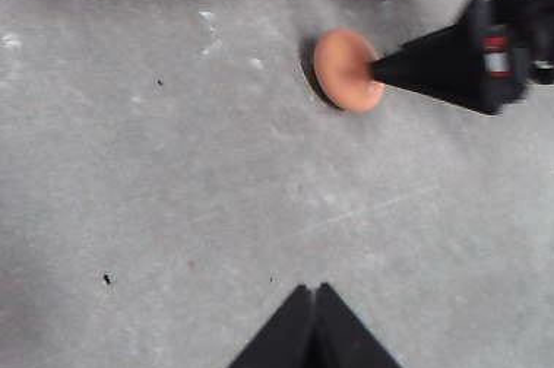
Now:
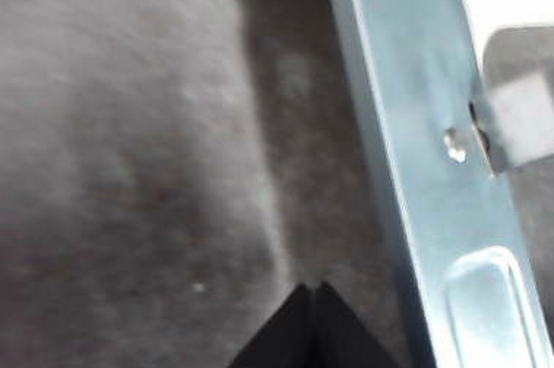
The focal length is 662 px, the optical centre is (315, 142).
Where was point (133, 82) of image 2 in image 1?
out of view
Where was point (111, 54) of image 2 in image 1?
out of view
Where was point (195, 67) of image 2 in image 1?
out of view
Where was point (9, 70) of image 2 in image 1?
out of view
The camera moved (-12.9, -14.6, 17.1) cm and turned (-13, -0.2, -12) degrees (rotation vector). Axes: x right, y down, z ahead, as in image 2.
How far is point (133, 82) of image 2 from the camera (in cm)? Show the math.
In image 1: out of view, so can't triangulate
Estimated depth: about 13.2 cm
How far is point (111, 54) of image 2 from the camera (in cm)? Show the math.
In image 1: out of view, so can't triangulate
Estimated depth: about 13.0 cm
